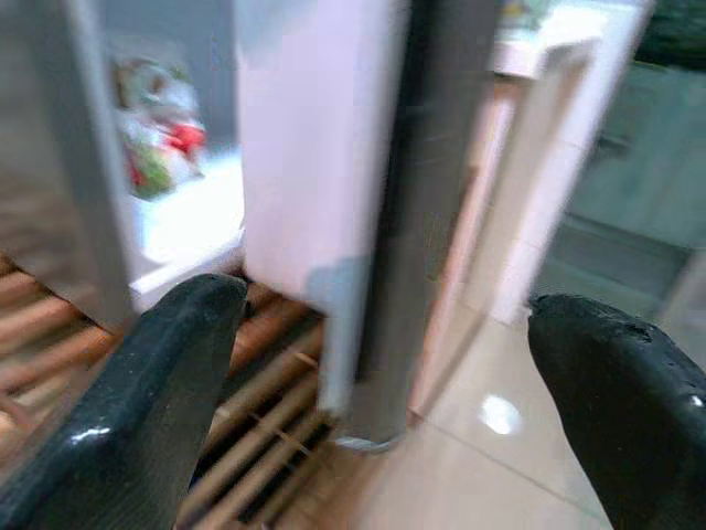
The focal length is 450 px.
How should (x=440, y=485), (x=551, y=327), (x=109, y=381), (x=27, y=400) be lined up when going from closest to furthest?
(x=109, y=381) < (x=551, y=327) < (x=27, y=400) < (x=440, y=485)

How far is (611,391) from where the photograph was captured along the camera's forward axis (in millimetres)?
74

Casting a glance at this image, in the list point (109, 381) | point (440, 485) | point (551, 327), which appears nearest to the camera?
point (109, 381)

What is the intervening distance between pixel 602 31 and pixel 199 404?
121.9 cm

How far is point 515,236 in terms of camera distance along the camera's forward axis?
3.724 feet

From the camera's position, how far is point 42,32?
20.0cm

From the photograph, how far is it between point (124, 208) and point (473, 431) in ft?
2.904

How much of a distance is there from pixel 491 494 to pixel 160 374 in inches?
37.33

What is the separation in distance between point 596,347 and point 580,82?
3.887ft

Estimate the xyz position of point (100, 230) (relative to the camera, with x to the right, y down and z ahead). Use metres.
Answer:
(-0.144, -0.016, 0.256)

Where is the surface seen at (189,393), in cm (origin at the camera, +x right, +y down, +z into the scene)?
(-2.6, 2.2, 7.1)

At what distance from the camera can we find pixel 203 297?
0.260 ft

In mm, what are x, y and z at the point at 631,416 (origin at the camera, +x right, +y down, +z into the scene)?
(44, 25, 70)

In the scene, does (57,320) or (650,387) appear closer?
(650,387)

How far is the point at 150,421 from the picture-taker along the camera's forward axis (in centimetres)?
5.9

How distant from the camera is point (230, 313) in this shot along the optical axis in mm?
88

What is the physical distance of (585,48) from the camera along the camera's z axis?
0.982 metres

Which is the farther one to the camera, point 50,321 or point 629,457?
point 50,321

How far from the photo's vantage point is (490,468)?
888 mm

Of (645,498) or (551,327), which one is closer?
(645,498)

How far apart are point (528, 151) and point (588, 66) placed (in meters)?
0.252

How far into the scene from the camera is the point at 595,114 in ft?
3.510
